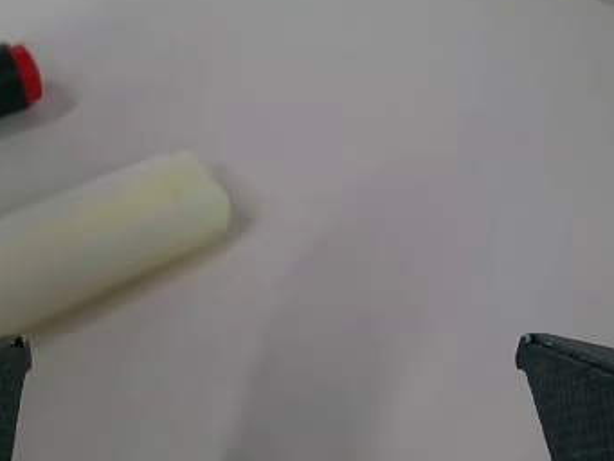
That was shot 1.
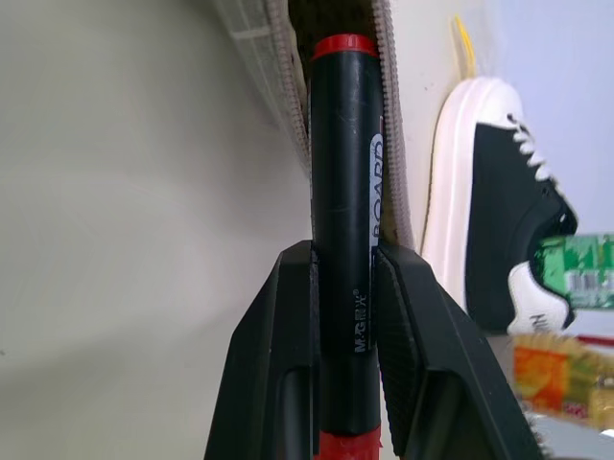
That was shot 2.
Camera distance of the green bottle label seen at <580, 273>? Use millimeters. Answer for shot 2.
292
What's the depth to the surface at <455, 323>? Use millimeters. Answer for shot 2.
64
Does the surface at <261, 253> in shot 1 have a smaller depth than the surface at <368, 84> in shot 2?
No
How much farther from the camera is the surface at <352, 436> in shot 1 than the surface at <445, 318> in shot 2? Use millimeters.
87
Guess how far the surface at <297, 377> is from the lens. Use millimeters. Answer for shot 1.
157
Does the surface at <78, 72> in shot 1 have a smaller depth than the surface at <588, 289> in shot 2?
Yes
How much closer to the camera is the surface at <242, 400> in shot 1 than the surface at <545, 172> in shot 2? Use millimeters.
167
